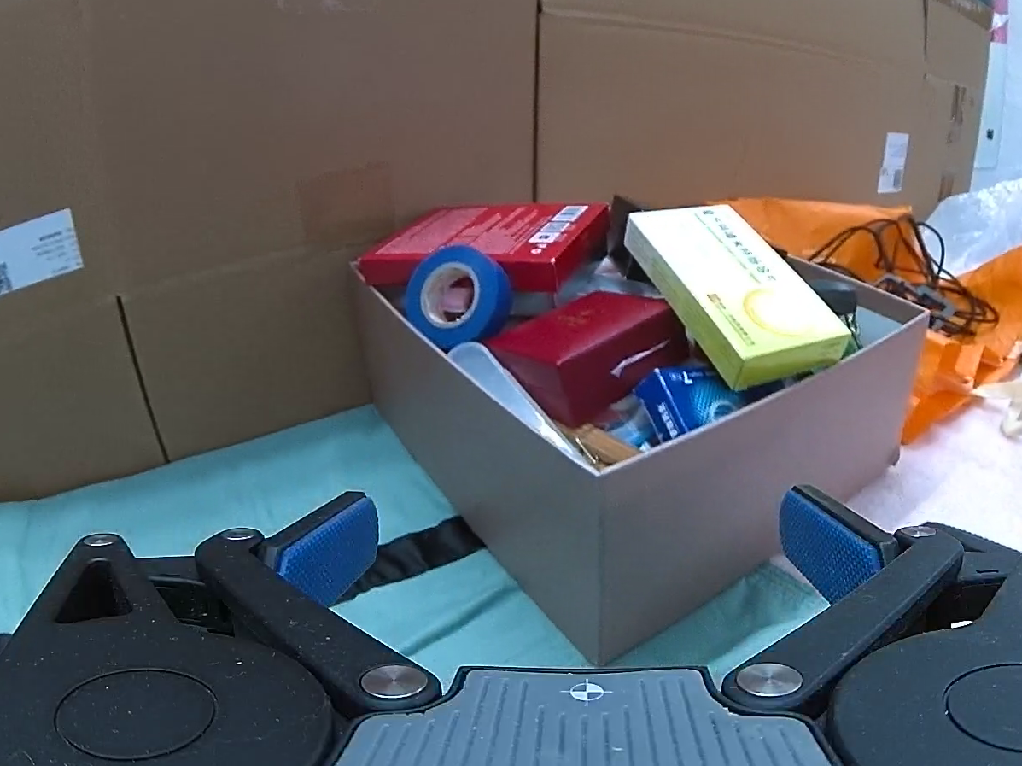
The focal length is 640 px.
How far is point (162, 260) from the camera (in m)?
0.355
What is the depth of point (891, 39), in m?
0.742
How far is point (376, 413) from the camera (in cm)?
48.3
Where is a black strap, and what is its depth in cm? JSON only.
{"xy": [420, 552], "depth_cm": 34.8}
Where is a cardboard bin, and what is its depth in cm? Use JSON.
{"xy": [620, 552], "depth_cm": 24.7}
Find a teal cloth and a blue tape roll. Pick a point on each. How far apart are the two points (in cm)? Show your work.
Teal cloth: at (173, 509), depth ≈ 35.9 cm
Blue tape roll: at (458, 262), depth ≈ 34.1 cm
Gap in the image plane ≈ 26.1 cm
Depth gap = 35.9 − 34.1 = 1.8 cm
Straight-line distance = √(gap in the image plane² + depth gap²) = √(26.1² + 1.8²) = 26.2 cm
